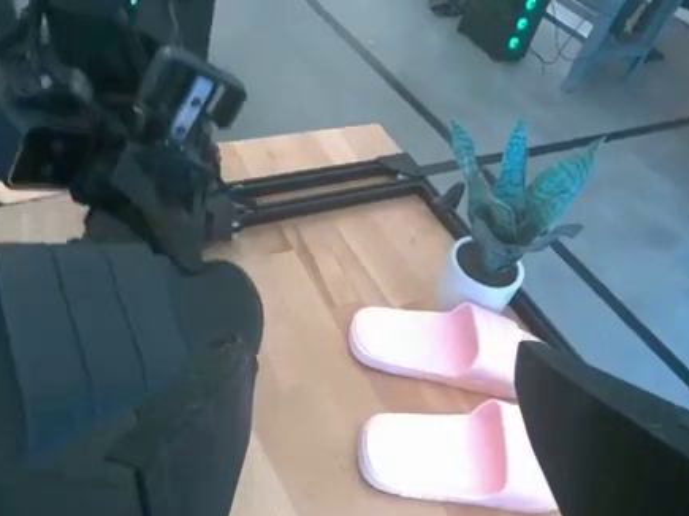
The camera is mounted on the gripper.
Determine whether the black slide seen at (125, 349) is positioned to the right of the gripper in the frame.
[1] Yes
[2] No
2
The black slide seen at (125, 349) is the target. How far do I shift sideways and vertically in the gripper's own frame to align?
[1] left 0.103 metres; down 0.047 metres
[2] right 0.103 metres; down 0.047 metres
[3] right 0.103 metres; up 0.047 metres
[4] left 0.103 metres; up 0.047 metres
1
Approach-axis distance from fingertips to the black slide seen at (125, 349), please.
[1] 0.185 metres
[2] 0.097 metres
2
